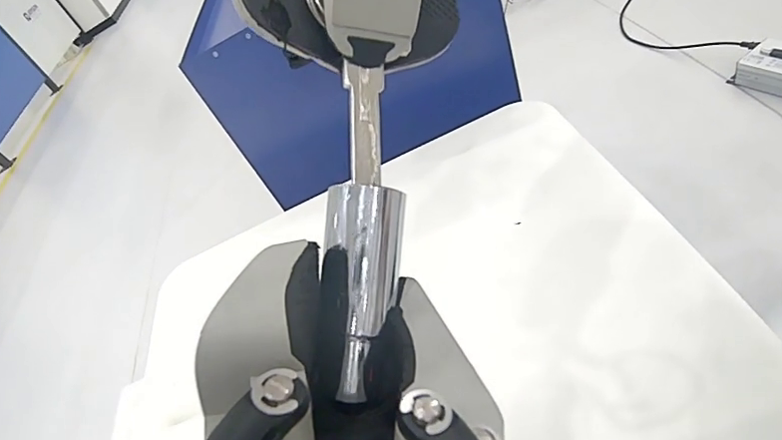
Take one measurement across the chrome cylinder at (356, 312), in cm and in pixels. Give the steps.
Actual size ≈ 5.1 cm
Edges: (349, 401), (367, 186)
Size in the image = √((367 − 349)² + (401 − 186)²) = 216 px
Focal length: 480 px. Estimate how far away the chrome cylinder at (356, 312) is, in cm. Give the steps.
Depth = focal length × actual size / size in the image = 480 × 5.1 / 216 = 11.3 cm
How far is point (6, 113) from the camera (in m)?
4.032
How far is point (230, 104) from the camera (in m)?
0.655
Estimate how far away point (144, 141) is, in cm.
282.3
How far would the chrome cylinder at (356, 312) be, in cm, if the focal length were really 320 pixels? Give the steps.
Depth = focal length × actual size / size in the image = 320 × 5.1 / 216 = 7.6 cm
